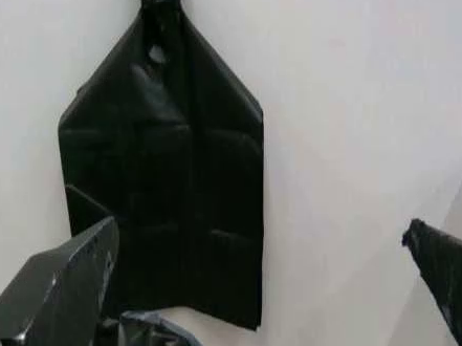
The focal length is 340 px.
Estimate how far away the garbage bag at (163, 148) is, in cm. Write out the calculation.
Real size ≈ 29.5 cm
Edge pixels: (59, 147), (263, 149)
Size in pixels = √((263 − 59)² + (149 − 147)²) = 204 px
Distance from the camera = focal length × real size ÷ size in pixels = 340 × 29.5 ÷ 204 = 49.2 cm
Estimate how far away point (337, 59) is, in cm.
48.9
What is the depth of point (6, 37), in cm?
50.5
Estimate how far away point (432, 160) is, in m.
0.517
